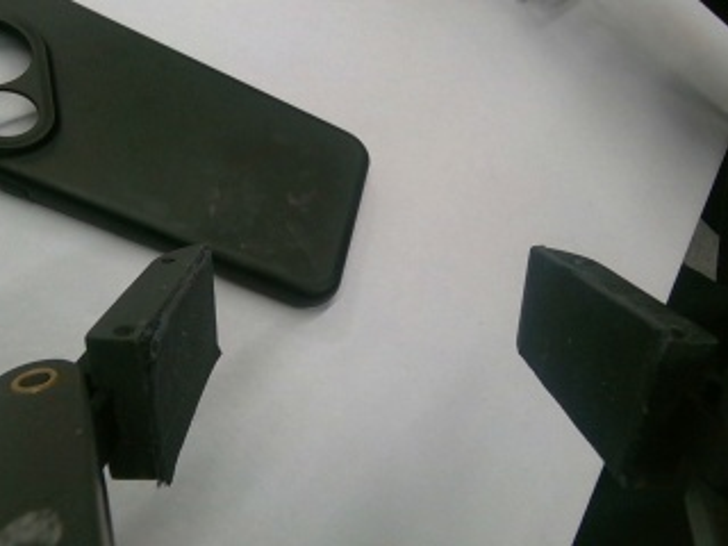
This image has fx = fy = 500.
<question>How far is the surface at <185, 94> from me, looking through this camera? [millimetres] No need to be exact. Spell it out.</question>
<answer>one hundred seventy millimetres</answer>
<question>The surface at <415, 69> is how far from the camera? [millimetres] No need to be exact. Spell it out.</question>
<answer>two hundred fifty-one millimetres</answer>
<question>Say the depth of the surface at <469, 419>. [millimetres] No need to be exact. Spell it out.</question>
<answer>one hundred seventy-seven millimetres</answer>
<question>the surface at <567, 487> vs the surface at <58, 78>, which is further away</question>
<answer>the surface at <567, 487></answer>
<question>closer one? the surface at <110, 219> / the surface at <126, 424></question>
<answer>the surface at <126, 424></answer>
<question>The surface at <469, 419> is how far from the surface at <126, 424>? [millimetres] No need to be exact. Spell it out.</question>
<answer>one hundred thirty-four millimetres</answer>
